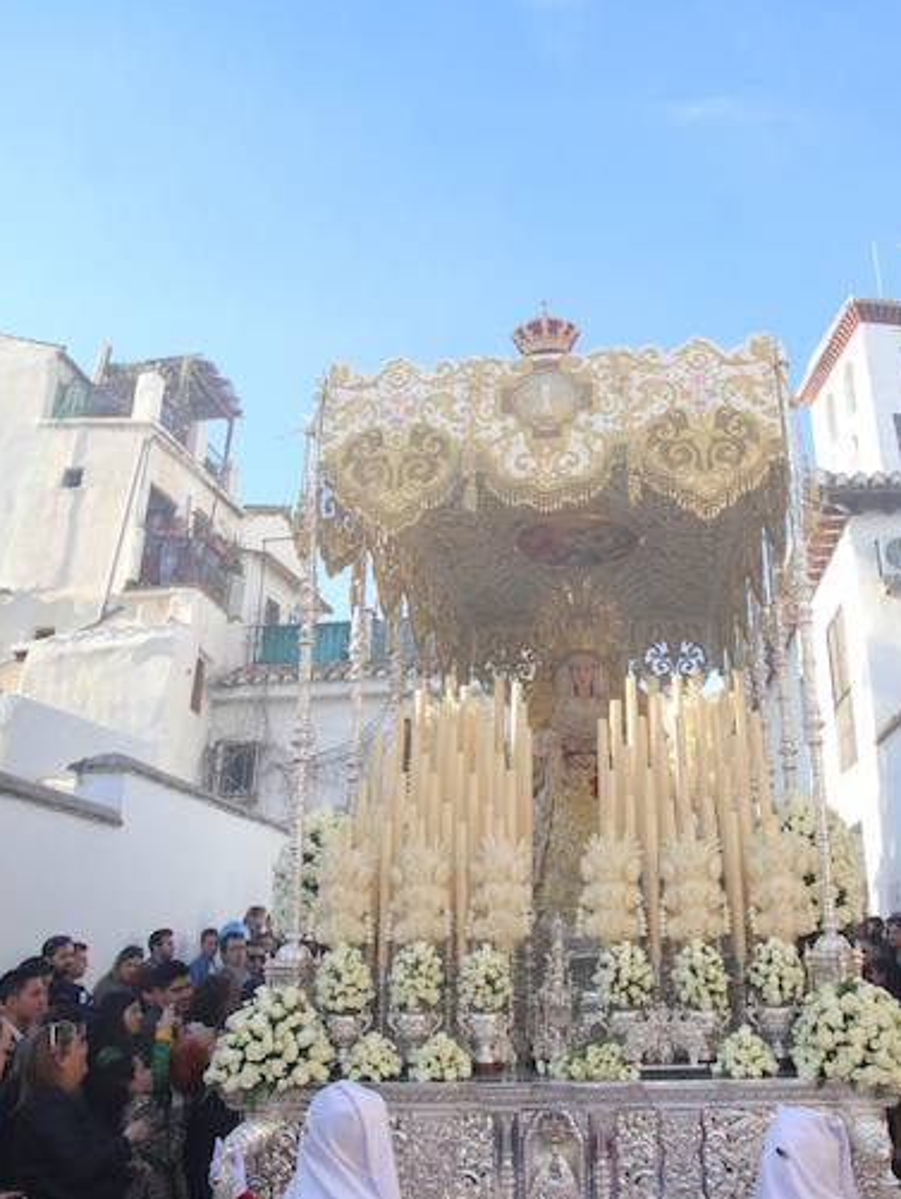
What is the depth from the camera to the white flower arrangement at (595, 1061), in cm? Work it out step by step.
Opposite edges: (553, 1067), (634, 1065)
Real size parallel to the image plane: about 31.8 cm
Size in pixels = sqrt((634 - 553)^2 + (1067 - 1065)^2) = 81 px
Focal length: about 1050 px
Depth = focal length * real size / size in pixels = 1050 * 31.8 / 81 = 412.2 cm
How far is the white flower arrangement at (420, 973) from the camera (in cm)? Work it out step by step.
Opposite edges: (417, 941), (417, 1013)
Real size parallel to the image plane: about 29.5 cm
Size in pixels = 1013 - 941 = 72 px
Depth = focal length * real size / size in pixels = 1050 * 29.5 / 72 = 430.2 cm
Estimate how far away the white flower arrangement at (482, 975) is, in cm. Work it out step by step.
Opposite edges: (485, 944), (485, 1014)
Real size parallel to the image plane: about 29.0 cm
Size in pixels = 1014 - 944 = 70 px
Depth = focal length * real size / size in pixels = 1050 * 29.0 / 70 = 435.0 cm
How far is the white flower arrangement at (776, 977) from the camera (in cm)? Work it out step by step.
Opposite edges: (776, 937), (776, 1008)
Real size parallel to the image plane: about 29.1 cm
Size in pixels = 1008 - 937 = 71 px
Depth = focal length * real size / size in pixels = 1050 * 29.1 / 71 = 430.4 cm
